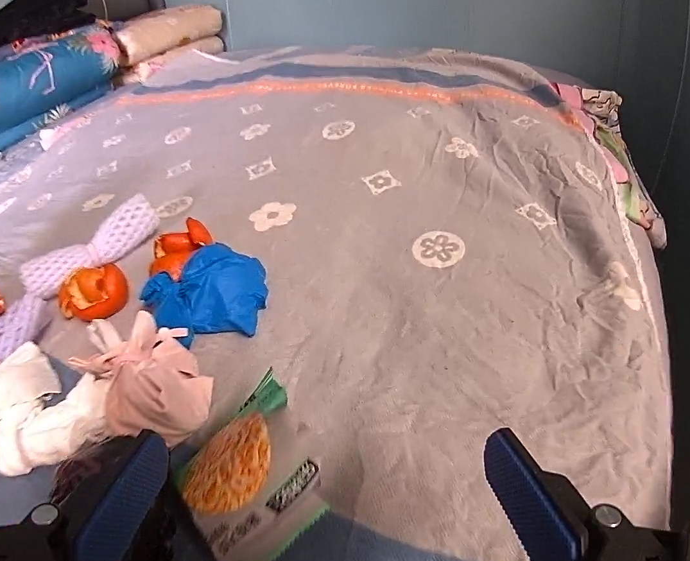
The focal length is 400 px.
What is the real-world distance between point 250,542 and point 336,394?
0.336ft

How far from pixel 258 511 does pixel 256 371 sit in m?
0.111

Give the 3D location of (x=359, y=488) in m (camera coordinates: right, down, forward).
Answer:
(0.008, 0.097, 0.168)

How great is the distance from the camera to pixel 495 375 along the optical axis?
0.712ft

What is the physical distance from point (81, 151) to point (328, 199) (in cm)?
57.2

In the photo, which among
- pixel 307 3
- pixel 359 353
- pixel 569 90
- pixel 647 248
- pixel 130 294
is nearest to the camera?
pixel 359 353

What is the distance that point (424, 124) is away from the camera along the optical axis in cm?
49.1

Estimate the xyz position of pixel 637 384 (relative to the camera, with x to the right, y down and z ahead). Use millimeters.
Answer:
(188, 60, 194)

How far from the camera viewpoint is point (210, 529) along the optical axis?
0.398 feet

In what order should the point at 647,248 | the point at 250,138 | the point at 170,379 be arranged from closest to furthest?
the point at 170,379 < the point at 647,248 < the point at 250,138

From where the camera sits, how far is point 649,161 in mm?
1168

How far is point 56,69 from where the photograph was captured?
97.2cm

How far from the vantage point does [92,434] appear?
0.171m

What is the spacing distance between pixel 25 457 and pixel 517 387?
0.968 feet

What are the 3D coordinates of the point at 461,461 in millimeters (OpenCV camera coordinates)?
(59, 88, 175)

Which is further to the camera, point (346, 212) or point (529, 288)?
point (346, 212)

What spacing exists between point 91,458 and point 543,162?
472 mm

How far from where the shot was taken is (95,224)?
16.07 inches

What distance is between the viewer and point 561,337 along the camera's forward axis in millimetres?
233

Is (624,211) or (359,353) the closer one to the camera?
(359,353)

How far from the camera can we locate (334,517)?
15.6 cm

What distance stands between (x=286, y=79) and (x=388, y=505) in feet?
2.530

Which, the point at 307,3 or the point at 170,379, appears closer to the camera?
the point at 170,379
